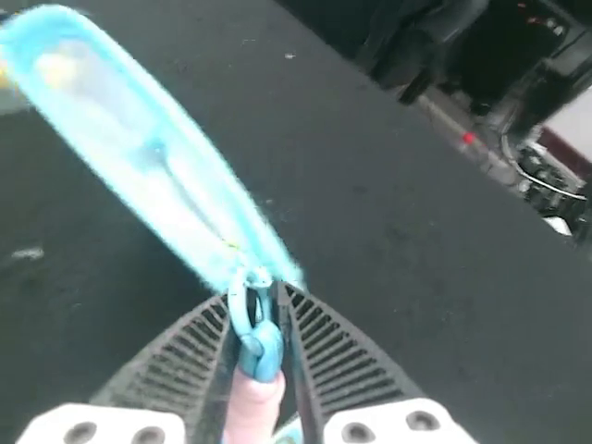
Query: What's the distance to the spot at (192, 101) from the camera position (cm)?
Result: About 37.7 cm.
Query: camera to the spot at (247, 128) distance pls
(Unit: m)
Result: About 0.379 m.
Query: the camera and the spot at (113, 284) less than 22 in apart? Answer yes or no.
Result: Yes.
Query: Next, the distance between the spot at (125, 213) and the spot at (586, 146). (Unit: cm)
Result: About 198.3 cm.
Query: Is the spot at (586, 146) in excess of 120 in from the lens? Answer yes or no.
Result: No.
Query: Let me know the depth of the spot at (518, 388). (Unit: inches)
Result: About 13.4 in.
